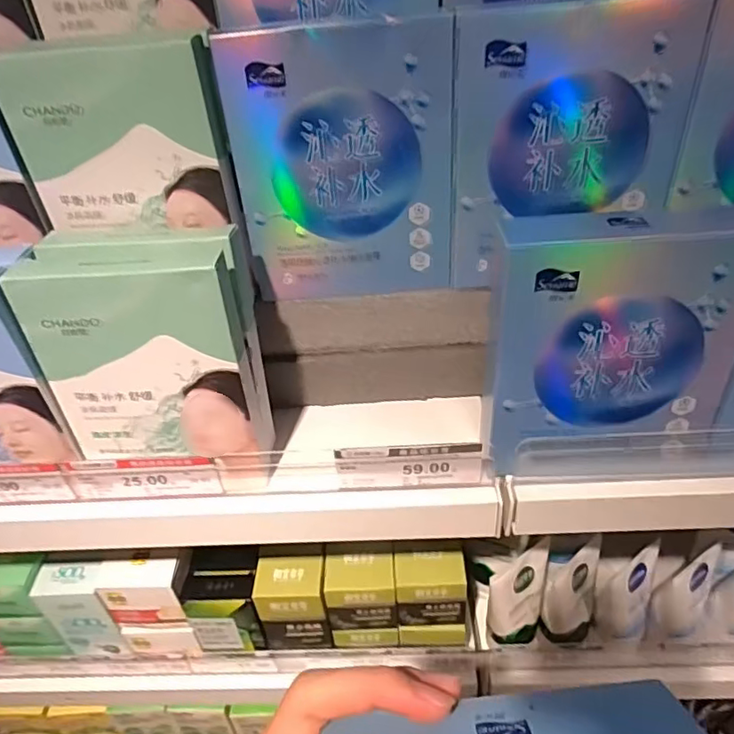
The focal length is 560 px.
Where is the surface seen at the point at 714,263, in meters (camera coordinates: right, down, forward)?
(0.186, -0.056, 0.303)

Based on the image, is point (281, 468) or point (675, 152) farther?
point (281, 468)

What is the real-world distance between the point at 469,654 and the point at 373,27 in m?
0.541

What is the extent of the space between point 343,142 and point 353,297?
0.367ft

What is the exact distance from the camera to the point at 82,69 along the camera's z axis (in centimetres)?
31.7

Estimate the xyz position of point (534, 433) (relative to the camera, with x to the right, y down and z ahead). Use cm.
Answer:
(11.0, 4.4, 36.9)

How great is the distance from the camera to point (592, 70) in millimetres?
326

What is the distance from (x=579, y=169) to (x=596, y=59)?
63mm

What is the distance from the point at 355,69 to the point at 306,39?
32 mm

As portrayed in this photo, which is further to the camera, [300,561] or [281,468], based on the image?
[300,561]

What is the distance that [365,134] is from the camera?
1.160 ft

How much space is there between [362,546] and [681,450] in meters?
0.289

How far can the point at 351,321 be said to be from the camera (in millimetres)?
432

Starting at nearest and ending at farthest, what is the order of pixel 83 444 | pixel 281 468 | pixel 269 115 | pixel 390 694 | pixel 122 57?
pixel 390 694 → pixel 122 57 → pixel 269 115 → pixel 83 444 → pixel 281 468

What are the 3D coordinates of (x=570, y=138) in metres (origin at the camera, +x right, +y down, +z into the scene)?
(0.127, -0.142, 0.349)

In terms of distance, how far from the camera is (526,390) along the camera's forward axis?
0.352 metres

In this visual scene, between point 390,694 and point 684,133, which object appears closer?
point 390,694

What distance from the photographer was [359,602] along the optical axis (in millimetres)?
503

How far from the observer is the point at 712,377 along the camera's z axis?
0.343m

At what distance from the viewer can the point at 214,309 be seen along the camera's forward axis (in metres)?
0.319

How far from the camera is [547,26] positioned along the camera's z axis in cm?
31.3

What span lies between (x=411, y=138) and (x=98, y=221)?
21.4 cm

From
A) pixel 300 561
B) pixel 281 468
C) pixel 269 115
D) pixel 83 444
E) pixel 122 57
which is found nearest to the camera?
pixel 122 57
